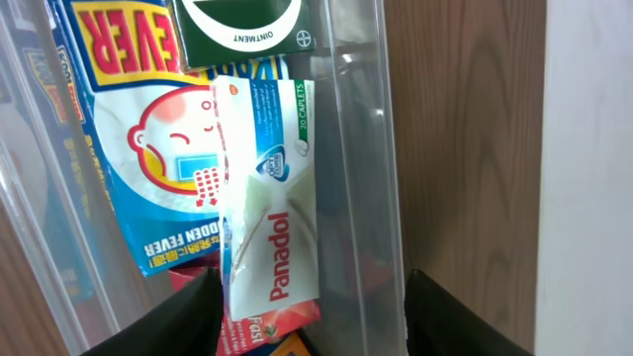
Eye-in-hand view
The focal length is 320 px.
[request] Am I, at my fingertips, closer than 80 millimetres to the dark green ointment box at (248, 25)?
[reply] Nope
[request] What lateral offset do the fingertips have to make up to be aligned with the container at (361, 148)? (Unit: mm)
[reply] Close to 38 millimetres to the right.
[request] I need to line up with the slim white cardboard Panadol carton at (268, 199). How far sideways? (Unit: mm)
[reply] That's 23 millimetres to the left.
